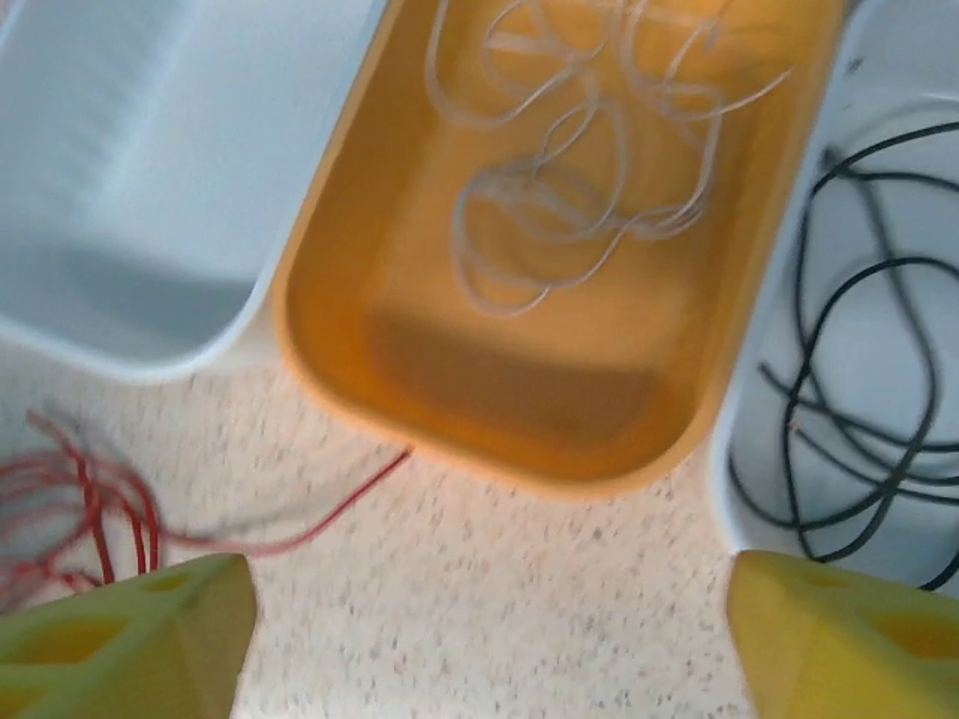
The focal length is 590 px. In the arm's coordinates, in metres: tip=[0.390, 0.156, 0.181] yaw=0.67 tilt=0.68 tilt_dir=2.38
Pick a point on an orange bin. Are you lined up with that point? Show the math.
Orange bin: at (577, 397)
Going straight down, the gripper lands at: (533, 524)
Error right in the image ≈ 0.021 m
Error up in the image ≈ 0.054 m
Image right, in the arm's axes = (cos(yaw), sin(yaw)) = (cos(0.67), sin(0.67)) = (0.784, 0.621)
Image up, in the arm's axes = (-sin(yaw), cos(yaw)) = (-0.621, 0.784)
Move = error right × image right + error up × image up = 0.021 × (0.784, 0.621) + 0.054 × (-0.621, 0.784) = (-0.017, 0.055) m
Goal = tip + move = (0.390, 0.156) + (-0.017, 0.055) = (0.373, 0.211) m
Length of the move = √((-0.017)² + 0.055²) = 0.058 m
Lined up (within 0.02 m)? 0.058 ≥ 0.02, so no
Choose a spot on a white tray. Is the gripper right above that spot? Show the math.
White tray: at (168, 126)
Going straight down, the gripper lands at: (533, 524)
Error right in the image ≈ -0.186 m
Error up in the image ≈ 0.205 m
Image right, in the arm's axes = (cos(yaw), sin(yaw)) = (cos(0.67), sin(0.67)) = (0.784, 0.621)
Image up, in the arm's axes = (-sin(yaw), cos(yaw)) = (-0.621, 0.784)
Move = error right × image right + error up × image up = -0.186 × (0.784, 0.621) + 0.205 × (-0.621, 0.784) = (-0.273, 0.045) m
Goal = tip + move = (0.390, 0.156) + (-0.273, 0.045) = (0.117, 0.201) m
Length of the move = √((-0.273)² + 0.045²) = 0.277 m
Lined up (within 0.02 m)? 0.277 ≥ 0.02, so no
